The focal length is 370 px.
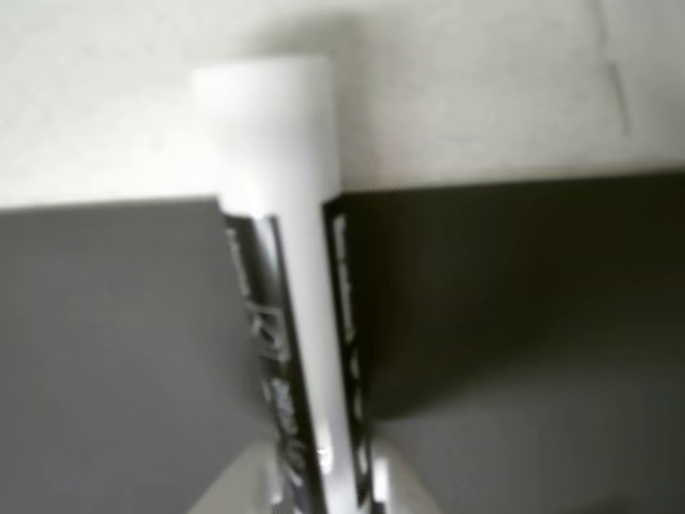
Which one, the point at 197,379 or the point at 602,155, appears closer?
the point at 602,155

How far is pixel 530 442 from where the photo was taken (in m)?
0.100

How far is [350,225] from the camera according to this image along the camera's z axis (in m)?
0.073

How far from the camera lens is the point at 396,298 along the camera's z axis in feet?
0.267

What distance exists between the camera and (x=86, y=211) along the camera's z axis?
0.071 meters

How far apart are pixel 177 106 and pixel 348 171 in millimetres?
31

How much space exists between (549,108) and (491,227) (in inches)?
0.90

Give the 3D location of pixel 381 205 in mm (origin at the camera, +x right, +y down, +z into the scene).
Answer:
(8, -11, 72)

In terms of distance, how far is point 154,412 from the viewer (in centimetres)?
9.3

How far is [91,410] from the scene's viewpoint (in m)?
0.092

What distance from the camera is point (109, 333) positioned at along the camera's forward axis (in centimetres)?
8.3

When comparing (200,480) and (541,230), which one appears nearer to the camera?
(541,230)

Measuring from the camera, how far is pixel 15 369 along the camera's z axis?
8.6 cm

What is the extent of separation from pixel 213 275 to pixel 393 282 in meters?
0.038

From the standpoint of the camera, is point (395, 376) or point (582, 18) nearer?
point (582, 18)

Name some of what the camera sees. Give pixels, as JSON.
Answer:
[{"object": "black marker", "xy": [305, 321]}]

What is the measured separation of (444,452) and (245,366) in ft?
0.195

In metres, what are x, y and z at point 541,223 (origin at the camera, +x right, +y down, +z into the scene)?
(0.040, -0.008, 0.074)
